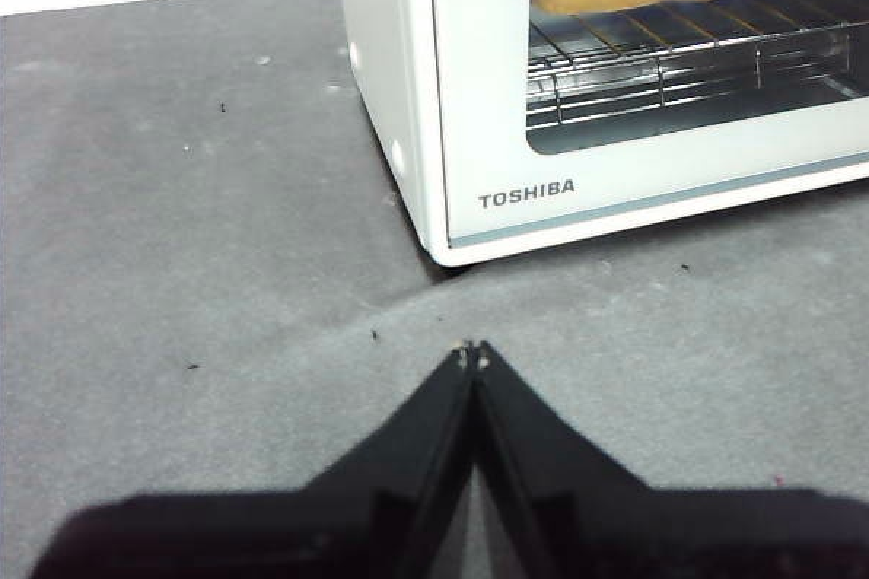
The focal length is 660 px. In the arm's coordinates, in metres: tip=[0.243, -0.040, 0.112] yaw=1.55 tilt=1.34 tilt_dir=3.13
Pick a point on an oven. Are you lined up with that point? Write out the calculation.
Oven: at (522, 105)
Where the gripper would land if lowered straight down: below the picture
Gap right in the picture ≈ 0.016 m
Gap up in the picture ≈ 0.141 m
Picture right, in the arm's axes = (cos(yaw), sin(yaw)) = (cos(1.55), sin(1.55)) = (0.021, 1.000)
Picture up, in the arm's axes = (-sin(yaw), cos(yaw)) = (-1.000, 0.021)
Move = gap right × picture right + gap up × picture up = 0.016 × (0.021, 1.000) + 0.141 × (-1.000, 0.021) = (-0.141, 0.019) m
New position = tip + move = (0.243, -0.040) + (-0.141, 0.019) = (0.102, -0.021) m
Distance to move = √((-0.141)² + 0.019²) = 0.142 m
Lined up (within 0.02 m)? 0.142 ≥ 0.02, so no
